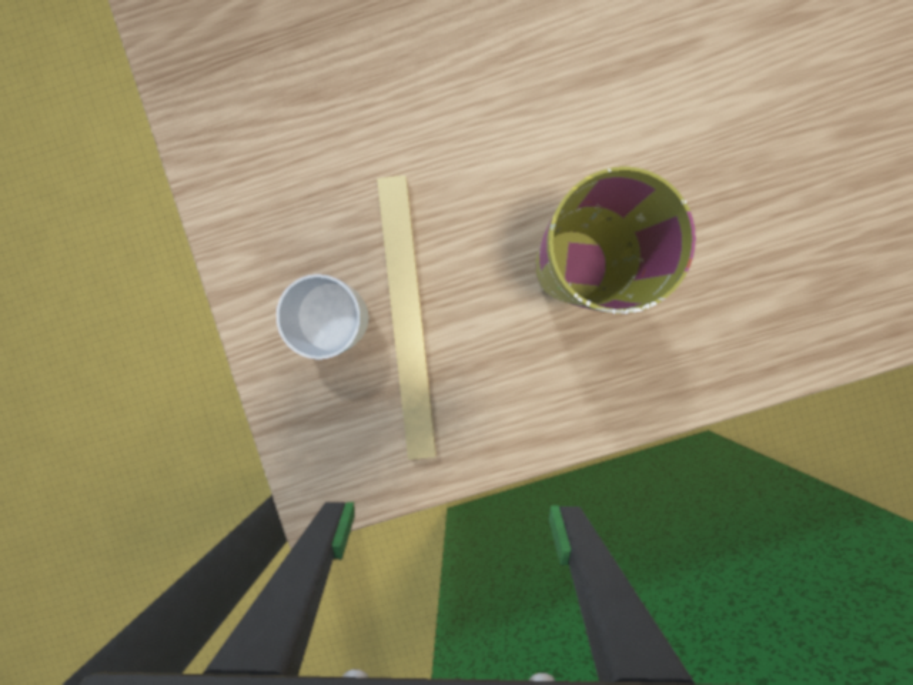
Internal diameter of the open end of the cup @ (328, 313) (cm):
6 centimetres
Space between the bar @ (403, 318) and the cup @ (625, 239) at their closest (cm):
9 centimetres
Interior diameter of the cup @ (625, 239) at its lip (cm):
7 centimetres
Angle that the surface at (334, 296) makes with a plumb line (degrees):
90°
